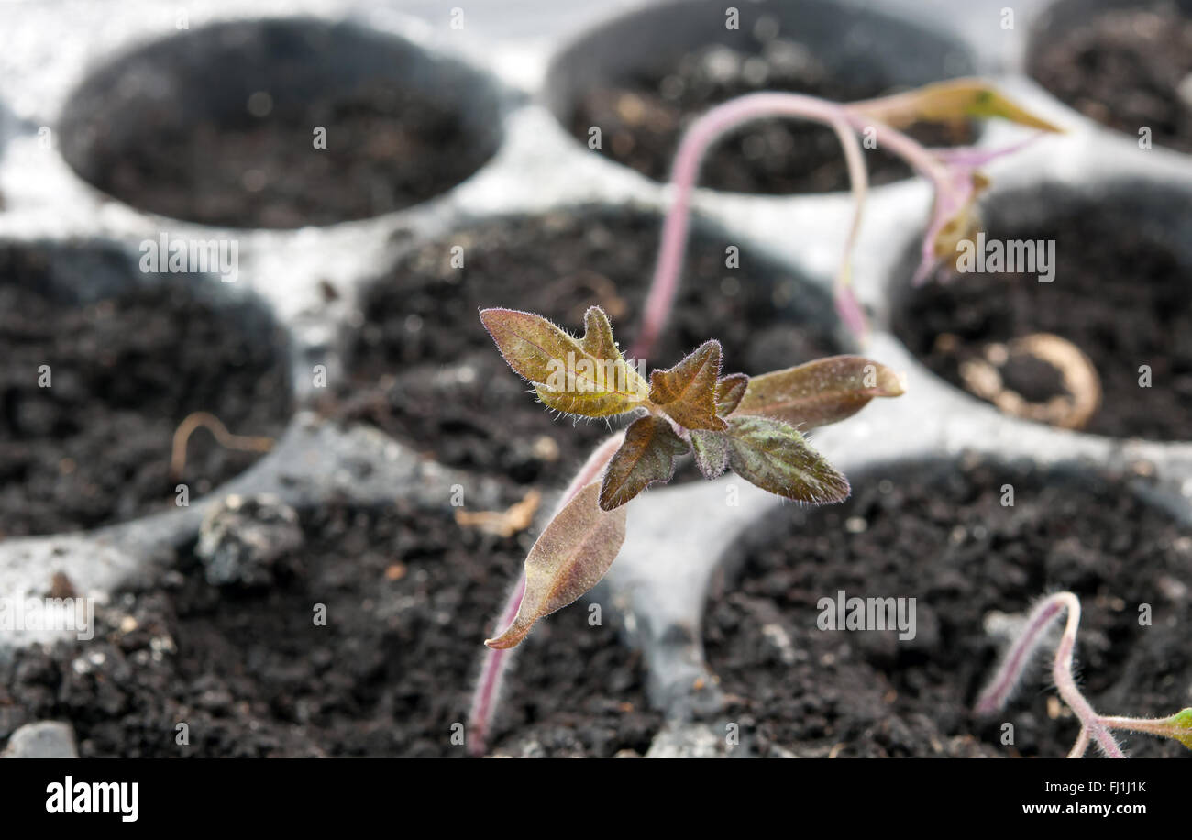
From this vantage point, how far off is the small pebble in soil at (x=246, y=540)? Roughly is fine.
It's about 16 cm away.
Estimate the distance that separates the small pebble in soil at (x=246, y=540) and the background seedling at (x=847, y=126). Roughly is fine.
About 7 cm, straight-line.
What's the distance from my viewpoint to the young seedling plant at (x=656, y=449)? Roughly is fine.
The depth is 13 cm.
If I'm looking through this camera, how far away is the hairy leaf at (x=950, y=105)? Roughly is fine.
Depth: 17 cm.
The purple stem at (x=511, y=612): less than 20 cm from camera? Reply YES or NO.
YES
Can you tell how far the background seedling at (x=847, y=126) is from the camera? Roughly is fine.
Around 17 cm.
